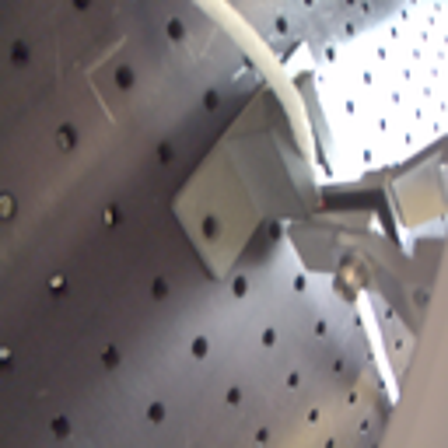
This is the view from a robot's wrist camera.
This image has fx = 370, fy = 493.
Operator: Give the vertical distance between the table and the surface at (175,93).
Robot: 0.0cm.
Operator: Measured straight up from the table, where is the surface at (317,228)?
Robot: 3.4cm.
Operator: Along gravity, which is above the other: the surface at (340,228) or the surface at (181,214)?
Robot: The surface at (340,228).
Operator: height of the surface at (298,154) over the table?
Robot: 2.9cm.
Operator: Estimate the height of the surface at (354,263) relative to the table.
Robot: 5.2cm.
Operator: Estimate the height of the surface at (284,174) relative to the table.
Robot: 2.7cm.
